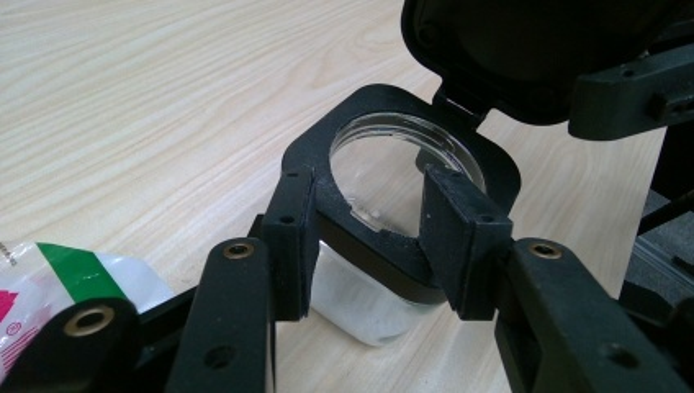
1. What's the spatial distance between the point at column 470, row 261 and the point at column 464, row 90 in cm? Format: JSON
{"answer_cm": 9.0}
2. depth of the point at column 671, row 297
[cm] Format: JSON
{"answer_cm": 101.9}
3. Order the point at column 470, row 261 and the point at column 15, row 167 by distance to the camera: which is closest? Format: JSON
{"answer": "point at column 470, row 261"}
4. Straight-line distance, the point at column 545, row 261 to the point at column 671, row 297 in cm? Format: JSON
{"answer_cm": 133.8}
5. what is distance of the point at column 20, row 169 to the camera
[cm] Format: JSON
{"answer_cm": 18.5}
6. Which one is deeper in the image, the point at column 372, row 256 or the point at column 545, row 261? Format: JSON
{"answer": "point at column 372, row 256"}
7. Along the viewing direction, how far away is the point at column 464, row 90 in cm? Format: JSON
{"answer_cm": 14.5}
